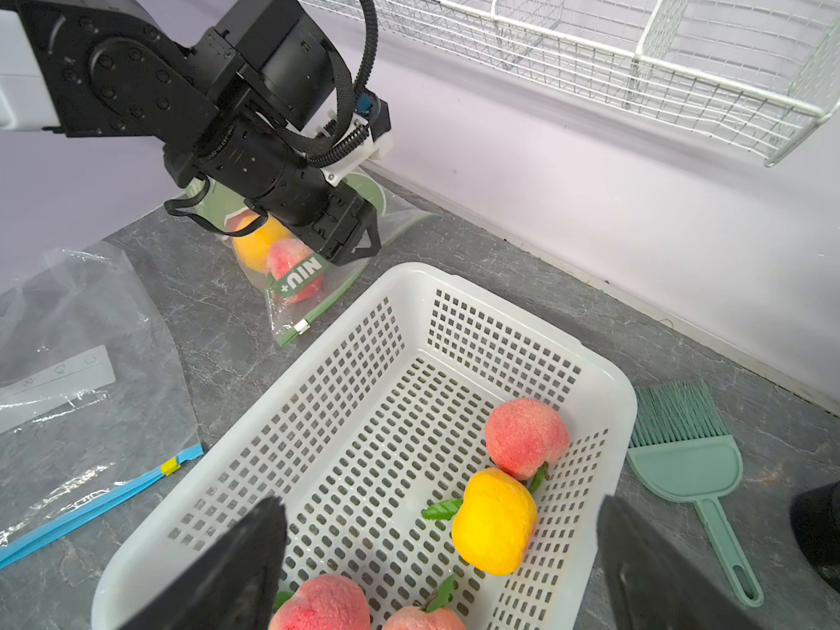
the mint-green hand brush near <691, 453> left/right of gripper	Right
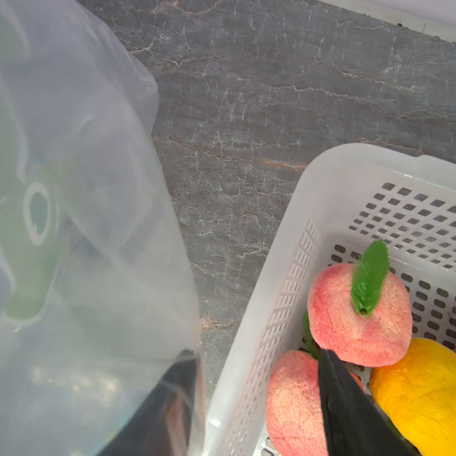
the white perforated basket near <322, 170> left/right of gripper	Right
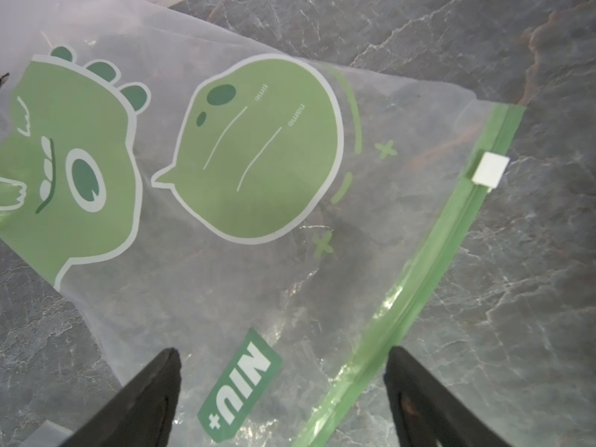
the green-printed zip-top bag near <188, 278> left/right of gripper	Left
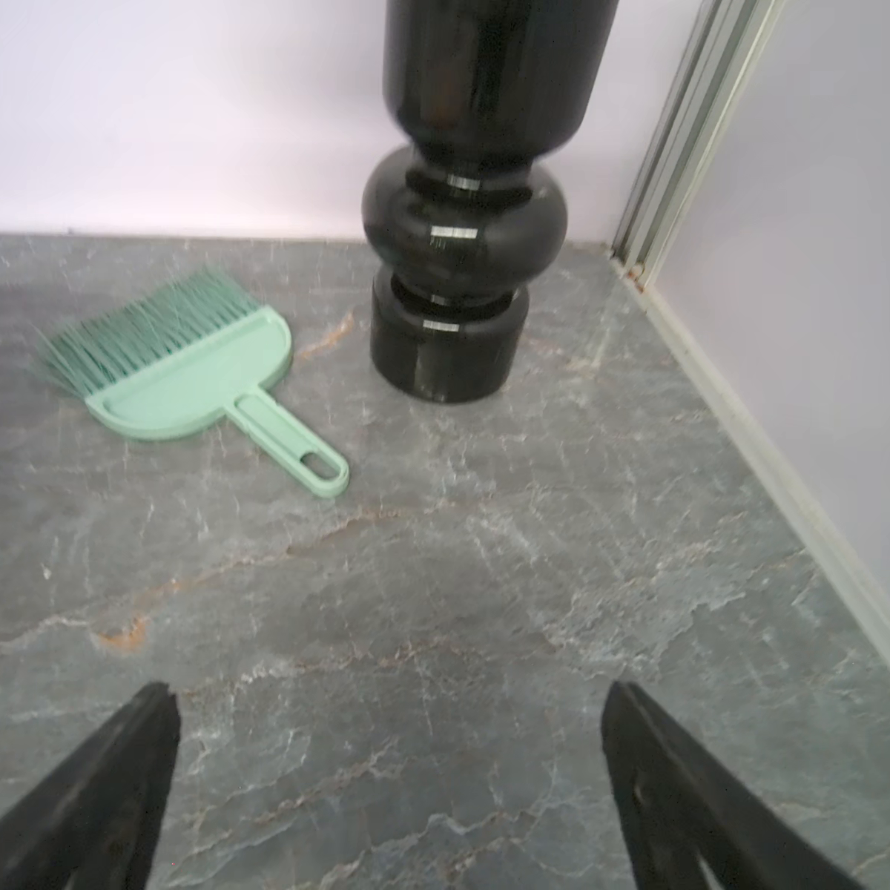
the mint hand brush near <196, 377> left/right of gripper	Left
